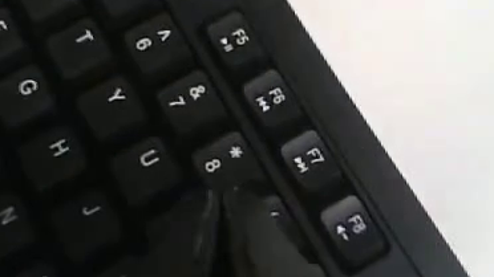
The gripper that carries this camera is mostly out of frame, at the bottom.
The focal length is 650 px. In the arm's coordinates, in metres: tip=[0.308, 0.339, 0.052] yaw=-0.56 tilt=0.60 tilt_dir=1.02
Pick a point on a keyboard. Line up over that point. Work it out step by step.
Keyboard: at (45, 41)
Spot straight below the gripper: (214, 265)
Gap right in the picture ≈ -0.047 m
Gap up in the picture ≈ 0.058 m
Picture right, in the arm's axes = (cos(yaw), sin(yaw)) = (cos(-0.56), sin(-0.56)) = (0.847, -0.531)
Picture up, in the arm's axes = (-sin(yaw), cos(yaw)) = (0.531, 0.847)
Move = gap right × picture right + gap up × picture up = -0.047 × (0.847, -0.531) + 0.058 × (0.531, 0.847) = (-0.009, 0.074) m
New position = tip + move = (0.308, 0.339) + (-0.009, 0.074) = (0.299, 0.413) m
Length of the move = √((-0.009)² + 0.074²) = 0.075 m
Lined up already (within 0.02 m)? 0.075 ≥ 0.02, so no
